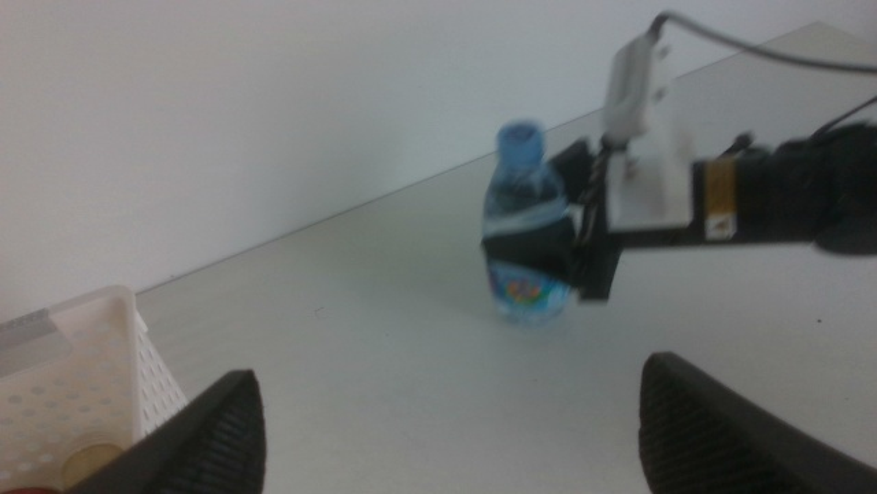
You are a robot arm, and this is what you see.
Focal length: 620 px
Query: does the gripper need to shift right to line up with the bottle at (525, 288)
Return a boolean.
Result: True
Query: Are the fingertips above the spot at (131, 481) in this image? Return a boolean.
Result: True.
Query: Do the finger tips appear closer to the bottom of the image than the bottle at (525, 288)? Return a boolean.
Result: True.
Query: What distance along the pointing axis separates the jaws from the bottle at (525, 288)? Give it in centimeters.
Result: 30.9 centimeters.
